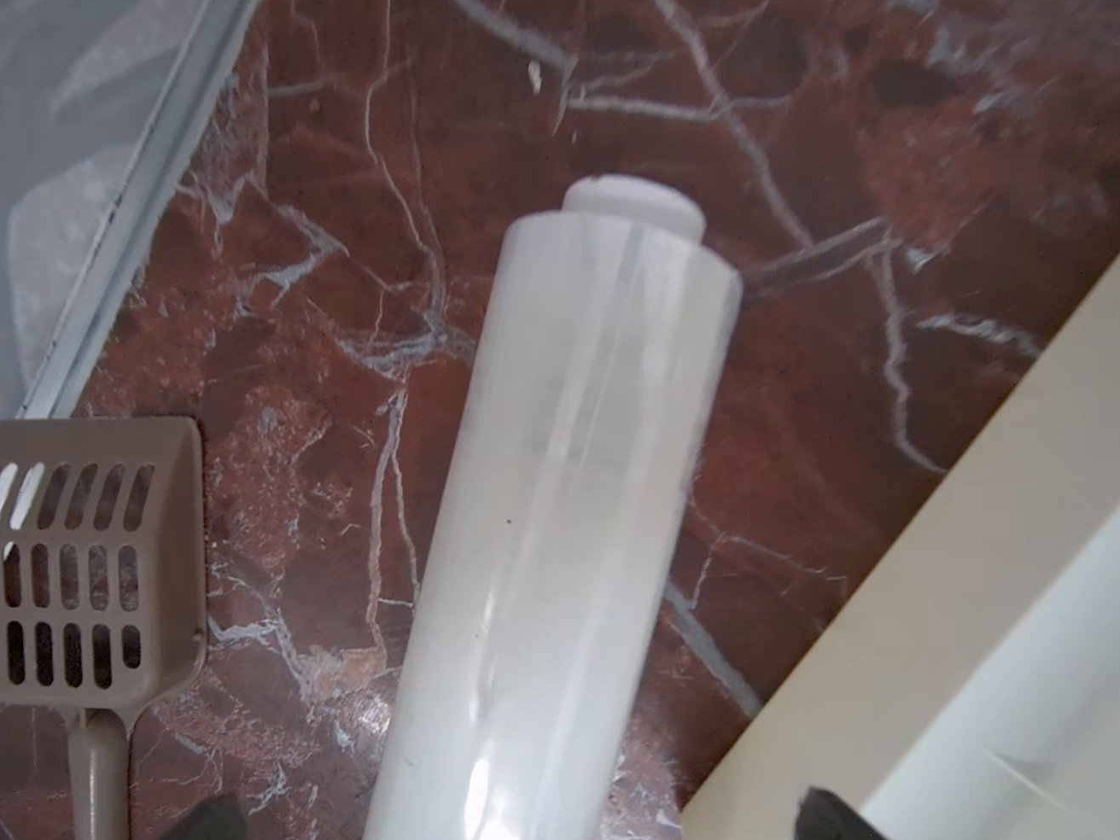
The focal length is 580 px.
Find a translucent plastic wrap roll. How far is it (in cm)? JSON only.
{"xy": [612, 301], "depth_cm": 13.5}
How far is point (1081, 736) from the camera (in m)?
0.19
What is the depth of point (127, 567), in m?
0.19
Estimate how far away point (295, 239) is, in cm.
20.3
